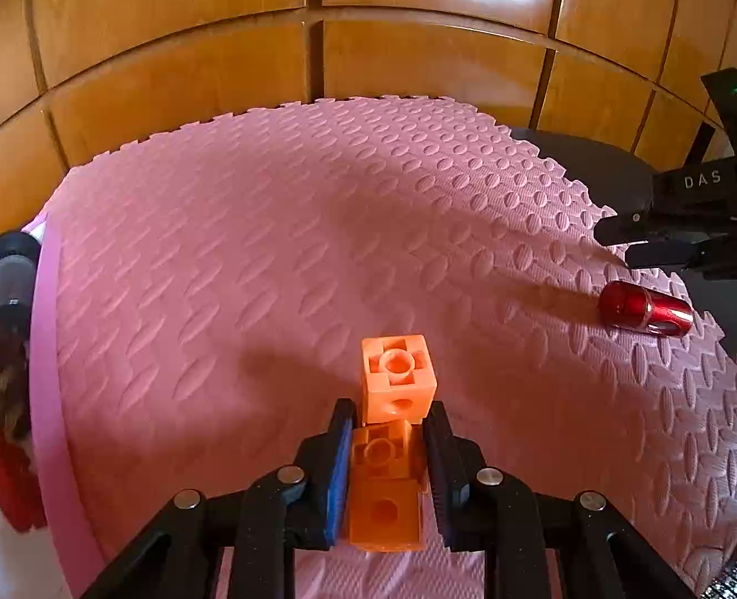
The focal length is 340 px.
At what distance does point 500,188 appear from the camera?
0.844 ft

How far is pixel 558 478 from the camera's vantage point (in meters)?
0.109

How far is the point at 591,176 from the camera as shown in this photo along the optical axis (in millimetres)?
354

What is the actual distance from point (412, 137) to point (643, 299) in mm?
261

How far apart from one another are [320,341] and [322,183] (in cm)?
14.2

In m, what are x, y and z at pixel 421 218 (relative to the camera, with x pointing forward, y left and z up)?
(0.221, -0.035, 0.054)

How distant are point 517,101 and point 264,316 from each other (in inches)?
22.09

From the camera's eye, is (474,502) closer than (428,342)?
Yes

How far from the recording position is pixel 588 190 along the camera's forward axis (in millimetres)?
285

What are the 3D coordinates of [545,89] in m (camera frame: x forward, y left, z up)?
(0.467, -0.304, 0.380)

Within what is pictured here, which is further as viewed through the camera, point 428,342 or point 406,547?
point 428,342

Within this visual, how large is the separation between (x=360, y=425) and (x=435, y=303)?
8.1 centimetres

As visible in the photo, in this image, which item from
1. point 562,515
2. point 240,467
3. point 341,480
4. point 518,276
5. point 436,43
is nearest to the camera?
point 562,515

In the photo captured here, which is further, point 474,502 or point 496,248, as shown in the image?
point 496,248

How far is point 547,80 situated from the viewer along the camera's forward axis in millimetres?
453

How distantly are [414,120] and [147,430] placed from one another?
1.259 feet

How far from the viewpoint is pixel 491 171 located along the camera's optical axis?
0.279m

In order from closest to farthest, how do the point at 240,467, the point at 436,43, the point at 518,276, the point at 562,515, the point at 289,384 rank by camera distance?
the point at 562,515
the point at 240,467
the point at 289,384
the point at 518,276
the point at 436,43

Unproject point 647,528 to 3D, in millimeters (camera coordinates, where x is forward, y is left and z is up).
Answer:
(85, -120, -98)

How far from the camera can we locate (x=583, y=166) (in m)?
0.374

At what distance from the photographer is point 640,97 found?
495 mm

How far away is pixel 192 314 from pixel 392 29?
1.430ft

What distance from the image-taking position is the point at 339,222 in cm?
21.4
